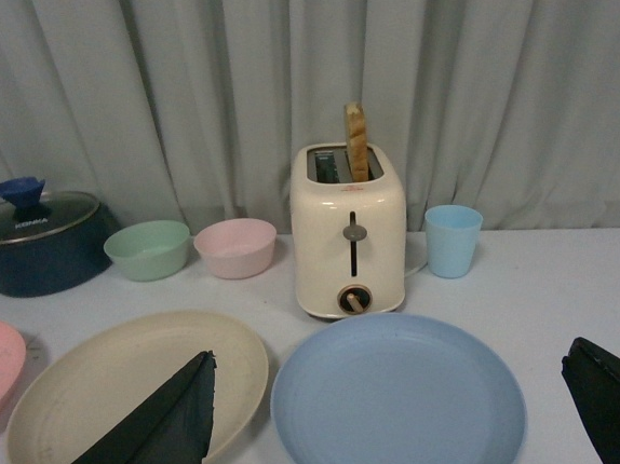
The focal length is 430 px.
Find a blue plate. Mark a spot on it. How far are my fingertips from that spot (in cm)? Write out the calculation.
Where the fingertips would meet: pixel (371, 354), depth: about 10.0 cm
Blue plate: pixel (399, 409), depth: about 40.3 cm
Forward = object depth - fingertip depth = 40.3 - 10.0 = 30.3 cm
Right of the fingertips: about 5.0 cm
Down from the fingertips: about 12.0 cm
Straight-line distance = sqrt(forward^2 + right^2 + down^2) = sqrt(30.3^2 + 5.0^2 + 12.0^2) = 33.0 cm
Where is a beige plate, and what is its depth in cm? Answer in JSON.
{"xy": [110, 382], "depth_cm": 43.9}
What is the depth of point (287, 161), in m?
0.648
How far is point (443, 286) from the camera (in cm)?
58.9
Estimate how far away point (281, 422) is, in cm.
37.5
